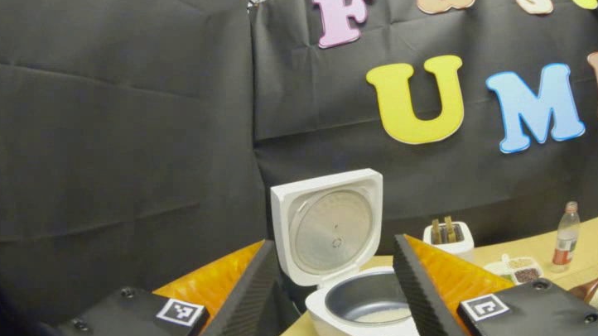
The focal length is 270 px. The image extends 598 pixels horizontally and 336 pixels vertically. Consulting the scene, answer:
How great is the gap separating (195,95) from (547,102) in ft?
4.198

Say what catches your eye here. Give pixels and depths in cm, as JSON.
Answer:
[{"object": "grey inner pot", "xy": [374, 302], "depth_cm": 56.1}]

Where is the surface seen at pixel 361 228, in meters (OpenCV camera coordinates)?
(0.141, 0.165, 0.593)

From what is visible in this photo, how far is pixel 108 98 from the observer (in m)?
0.559

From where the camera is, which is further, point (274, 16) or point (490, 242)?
point (274, 16)

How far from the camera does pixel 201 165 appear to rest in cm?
89.1

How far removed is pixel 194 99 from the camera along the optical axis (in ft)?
2.875

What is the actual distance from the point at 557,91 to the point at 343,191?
2.880ft

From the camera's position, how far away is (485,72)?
0.701m

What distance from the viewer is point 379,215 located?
23.91 inches

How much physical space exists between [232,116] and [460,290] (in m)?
1.091

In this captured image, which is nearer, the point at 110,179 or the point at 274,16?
the point at 110,179

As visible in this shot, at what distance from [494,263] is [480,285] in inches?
31.07

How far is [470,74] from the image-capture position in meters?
0.732

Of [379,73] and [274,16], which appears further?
[274,16]

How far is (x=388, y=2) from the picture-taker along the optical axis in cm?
87.0

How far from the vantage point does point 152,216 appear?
68.0 cm

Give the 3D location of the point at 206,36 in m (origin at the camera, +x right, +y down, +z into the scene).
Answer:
(-0.408, -0.596, 0.930)
